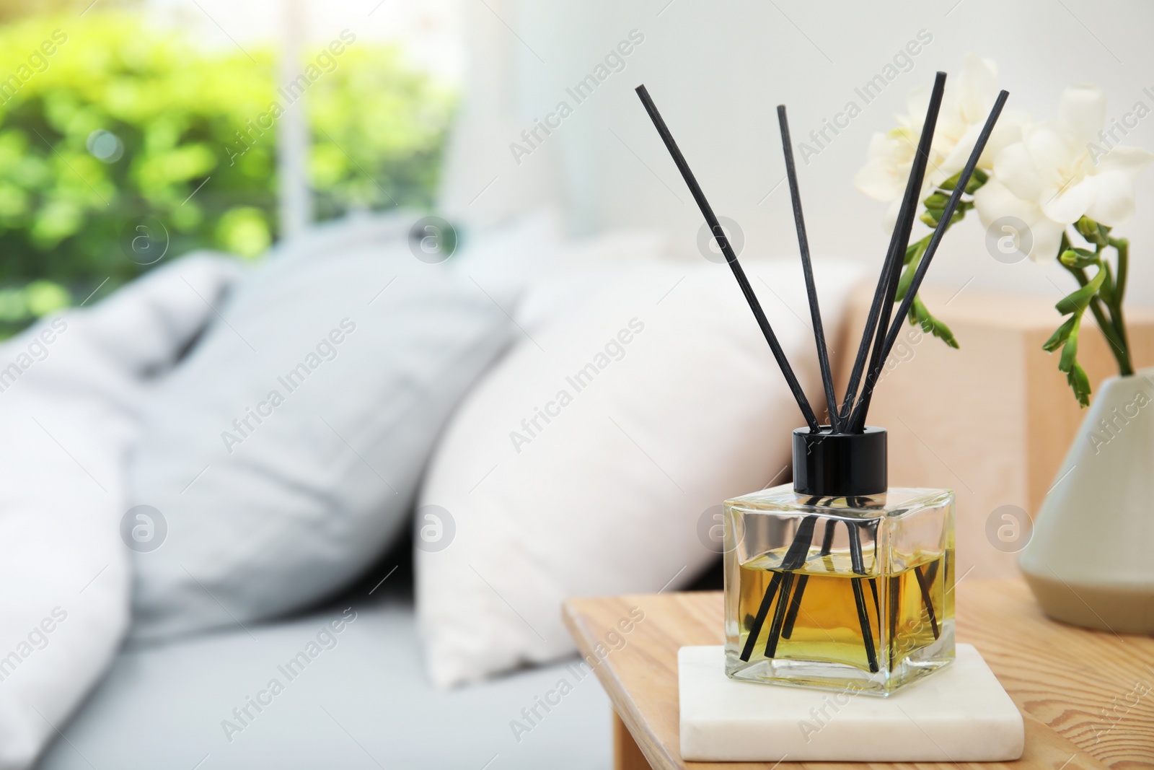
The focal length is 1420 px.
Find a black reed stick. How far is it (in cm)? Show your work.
Location: (897, 248)
Endpoints: (848, 418), (942, 71)
Apparent size = √((942 − 848)² + (418 − 71)²) = 360 px
Actual size ≈ 13.0 cm
Distance = focal length × actual size / apparent size = 1420 × 13.0 / 360 = 51.3 cm
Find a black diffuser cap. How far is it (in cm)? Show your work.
Location: (839, 463)
Endpoints: (794, 462), (886, 463)
Apparent size = √((886 − 794)² + (463 − 462)²) = 92 px
Actual size ≈ 3.3 cm
Distance = focal length × actual size / apparent size = 1420 × 3.3 / 92 = 50.9 cm
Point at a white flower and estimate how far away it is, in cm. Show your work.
Location: (946, 136)
Endpoints: (861, 192), (997, 90)
Apparent size = √((997 − 861)² + (192 − 90)²) = 170 px
Actual size ≈ 7.0 cm
Distance = focal length × actual size / apparent size = 1420 × 7.0 / 170 = 58.5 cm
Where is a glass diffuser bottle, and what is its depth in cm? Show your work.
Location: (840, 506)
Endpoints: (836, 686), (937, 76)
Apparent size = √((937 − 836)² + (686 − 76)²) = 618 px
Actual size ≈ 22.1 cm
Distance = focal length × actual size / apparent size = 1420 × 22.1 / 618 = 50.8 cm
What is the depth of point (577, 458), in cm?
82.3
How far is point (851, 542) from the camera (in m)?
0.500
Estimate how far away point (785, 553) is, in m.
0.508
